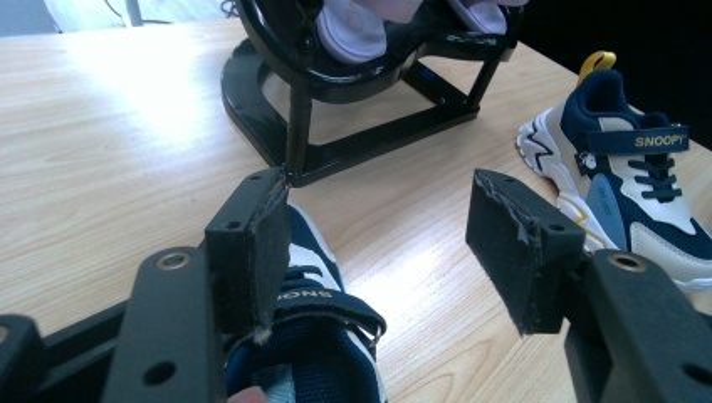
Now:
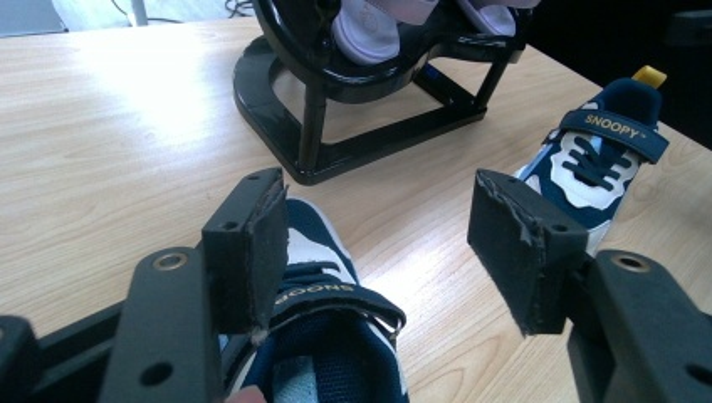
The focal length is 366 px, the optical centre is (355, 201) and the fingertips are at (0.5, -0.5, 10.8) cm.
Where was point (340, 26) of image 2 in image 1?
[324, 24]
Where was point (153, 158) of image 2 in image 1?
[137, 161]
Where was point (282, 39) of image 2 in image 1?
[265, 38]
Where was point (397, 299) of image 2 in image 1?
[382, 304]
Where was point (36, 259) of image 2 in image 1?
[13, 265]
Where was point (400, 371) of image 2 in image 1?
[379, 381]
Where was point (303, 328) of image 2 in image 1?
[281, 335]
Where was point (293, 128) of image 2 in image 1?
[281, 129]
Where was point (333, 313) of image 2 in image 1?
[312, 320]
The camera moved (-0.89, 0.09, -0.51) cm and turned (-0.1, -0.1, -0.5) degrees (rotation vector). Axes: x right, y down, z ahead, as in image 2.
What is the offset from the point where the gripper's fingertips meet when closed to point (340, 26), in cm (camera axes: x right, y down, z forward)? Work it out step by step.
Match in image 1: (324, 24)
Lens distortion: small
Without the rotation = (324, 24) rotated by (0.1, 0.1, 0.5) degrees = (326, 23)
Shift in x = 326 - 340 = -14 px
Pixels from centre = 326 - 355 = -29 px
Depth = (focal length · move right - pixels from centre · move ahead) / shift = (366 · (-0.89) - (-29) · (-0.51)) / (-14) = (-325.74 - 14.79) / (-14) = -340.53 / (-14) = 24.3 cm
Right of the camera ≈ -1.1 cm
Down from the camera ≈ -11.8 cm
From the fingertips = (right, down, depth) - fingertips = (-1.1, -11.8, 24.3) - (0.5, -0.5, 10.8) = (-1.6, -11.3, 13.5) cm
Between the fingers? no
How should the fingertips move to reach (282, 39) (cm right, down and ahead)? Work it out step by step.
Match in image 1: (265, 38)
Lens distortion: small
Without the rotation = (265, 38) rotated by (0.1, 0.1, 0.5) degrees = (267, 37)
Shift in x = 267 - 282 = -15 px
Pixels from centre = 267 - 355 = -88 px
Depth = (focal length · move right - pixels from centre · move ahead) / shift = (366 · (-0.89) - (-88) · (-0.51)) / (-15) = (-325.74 - 44.88) / (-15) = -370.62 / (-15) = 24.7 cm
Right of the camera = (x - centre x) · depth / focal length = (282 - 355) · 24.7 / 366 = -4.9 cm
Down from the camera = (y - centre y) · depth / focal length = (39 - 201) · 24.7 / 366 = -10.9 cm
From the fingertips = (right, down, depth) - fingertips = (-4.9, -10.9, 24.7) - (0.5, -0.5, 10.8) = (-5.4, -10.4, 13.9) cm
Between the fingers? no
